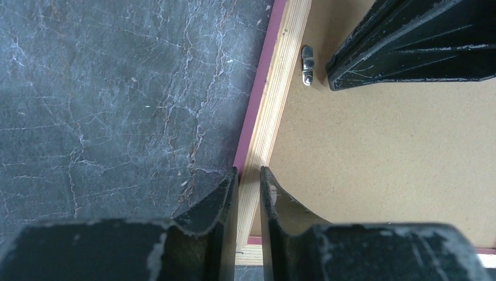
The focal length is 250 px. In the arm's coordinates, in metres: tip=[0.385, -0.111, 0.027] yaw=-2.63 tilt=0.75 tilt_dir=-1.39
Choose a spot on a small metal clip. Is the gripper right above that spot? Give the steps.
Small metal clip: at (307, 51)
Spot straight below the gripper: (248, 172)
Offset right in the picture: about 0.040 m
Offset up in the picture: about 0.072 m
Picture right, in the arm's axes = (cos(yaw), sin(yaw)) = (cos(-2.63), sin(-2.63)) = (-0.872, -0.490)
Picture up, in the arm's axes = (-sin(yaw), cos(yaw)) = (0.490, -0.872)
Move = offset right * picture right + offset up * picture up = 0.040 * (-0.872, -0.490) + 0.072 * (0.490, -0.872) = (0.000, -0.082) m
Target = tip + move = (0.385, -0.111) + (0.000, -0.082) = (0.385, -0.193) m
Distance to move = sqrt(0.000^2 + (-0.082)^2) = 0.082 m
Lined up (within 0.02 m)? 0.082 >= 0.02, so no
